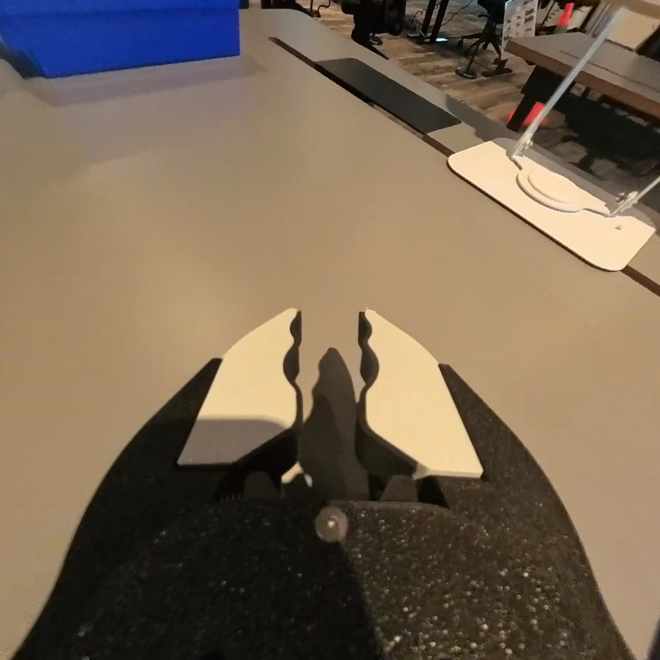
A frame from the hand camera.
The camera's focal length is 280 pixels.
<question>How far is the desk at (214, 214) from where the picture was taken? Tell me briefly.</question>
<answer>Roughly 24.5 cm from the viewpoint.</answer>
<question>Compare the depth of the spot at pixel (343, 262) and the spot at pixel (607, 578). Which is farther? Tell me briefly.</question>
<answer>The spot at pixel (343, 262), I'd say.</answer>
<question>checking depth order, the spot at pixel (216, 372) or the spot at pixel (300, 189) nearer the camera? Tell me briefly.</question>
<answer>The closer one is the spot at pixel (216, 372).</answer>
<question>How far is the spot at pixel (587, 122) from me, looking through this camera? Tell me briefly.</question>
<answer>Looks like 131.9 cm.</answer>
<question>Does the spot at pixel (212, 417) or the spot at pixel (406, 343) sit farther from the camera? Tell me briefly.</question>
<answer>Farther: the spot at pixel (406, 343)</answer>
